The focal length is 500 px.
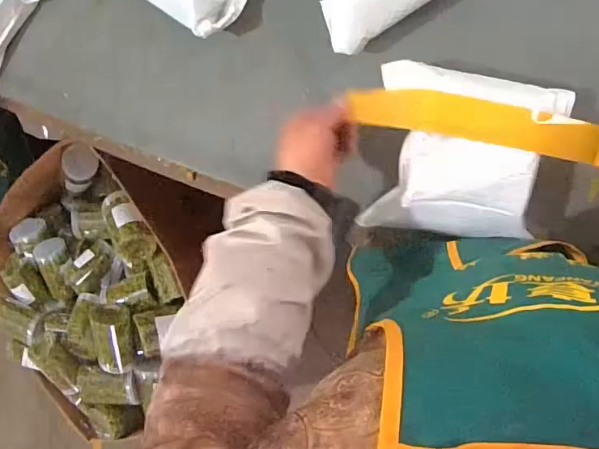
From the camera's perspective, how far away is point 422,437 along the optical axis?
0.20 metres

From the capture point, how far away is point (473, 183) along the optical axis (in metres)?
0.48

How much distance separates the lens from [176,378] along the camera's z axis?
349 mm

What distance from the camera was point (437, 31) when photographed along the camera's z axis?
565 millimetres

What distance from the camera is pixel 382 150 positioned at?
1.944 ft

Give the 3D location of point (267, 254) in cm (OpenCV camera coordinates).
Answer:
(-2.7, 2.5, 41.8)

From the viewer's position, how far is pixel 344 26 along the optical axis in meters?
0.56

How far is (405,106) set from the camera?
0.52 metres

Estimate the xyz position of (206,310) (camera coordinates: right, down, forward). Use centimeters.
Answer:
(-7.6, 7.0, 39.1)

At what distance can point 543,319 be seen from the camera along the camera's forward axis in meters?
0.27

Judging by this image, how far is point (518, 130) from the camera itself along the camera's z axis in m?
0.49

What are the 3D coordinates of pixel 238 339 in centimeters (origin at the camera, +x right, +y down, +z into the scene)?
(-4.9, 9.0, 38.0)
